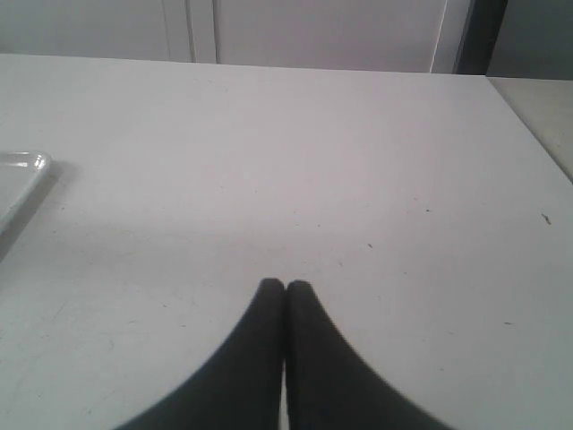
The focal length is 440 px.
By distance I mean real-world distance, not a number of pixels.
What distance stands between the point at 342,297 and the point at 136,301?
148mm

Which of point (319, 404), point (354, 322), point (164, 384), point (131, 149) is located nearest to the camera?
point (319, 404)

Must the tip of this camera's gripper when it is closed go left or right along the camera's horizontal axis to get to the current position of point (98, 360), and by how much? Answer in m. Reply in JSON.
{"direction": "left", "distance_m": 0.116}

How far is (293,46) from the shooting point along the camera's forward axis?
3.323ft

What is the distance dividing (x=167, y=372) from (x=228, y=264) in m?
0.10

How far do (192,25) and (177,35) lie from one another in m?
0.04

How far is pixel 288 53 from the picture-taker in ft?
3.36

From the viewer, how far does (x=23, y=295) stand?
0.32 meters

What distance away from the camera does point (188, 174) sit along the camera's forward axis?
17.67 inches

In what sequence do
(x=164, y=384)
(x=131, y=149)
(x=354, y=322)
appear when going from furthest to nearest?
(x=131, y=149), (x=354, y=322), (x=164, y=384)

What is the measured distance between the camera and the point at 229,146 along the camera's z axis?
0.49 metres

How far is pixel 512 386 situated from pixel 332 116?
1.217ft

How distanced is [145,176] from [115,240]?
9.5 centimetres

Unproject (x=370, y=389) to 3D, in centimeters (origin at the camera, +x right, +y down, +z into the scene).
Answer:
(1.3, 3.0, 7.0)

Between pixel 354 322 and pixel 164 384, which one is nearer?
pixel 164 384

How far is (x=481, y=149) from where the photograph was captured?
0.50 meters

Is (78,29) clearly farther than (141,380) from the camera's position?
Yes

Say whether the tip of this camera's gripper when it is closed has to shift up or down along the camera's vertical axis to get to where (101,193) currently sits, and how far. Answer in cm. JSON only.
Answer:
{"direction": "up", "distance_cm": 3.5}

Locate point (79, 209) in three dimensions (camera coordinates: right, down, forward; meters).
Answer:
(-0.185, 0.011, 0.399)

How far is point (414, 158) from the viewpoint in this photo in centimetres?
48.4

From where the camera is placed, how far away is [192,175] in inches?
17.62

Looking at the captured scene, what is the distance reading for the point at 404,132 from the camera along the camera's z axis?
53.3 centimetres

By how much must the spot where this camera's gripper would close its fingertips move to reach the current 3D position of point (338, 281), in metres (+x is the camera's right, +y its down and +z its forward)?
(0.041, 0.033, 0.216)

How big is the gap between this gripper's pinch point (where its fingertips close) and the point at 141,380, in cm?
18.8

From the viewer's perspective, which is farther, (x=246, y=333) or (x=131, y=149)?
(x=131, y=149)

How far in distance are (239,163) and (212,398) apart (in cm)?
40.8

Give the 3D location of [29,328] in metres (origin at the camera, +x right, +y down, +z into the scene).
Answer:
(-0.169, 0.087, 0.296)
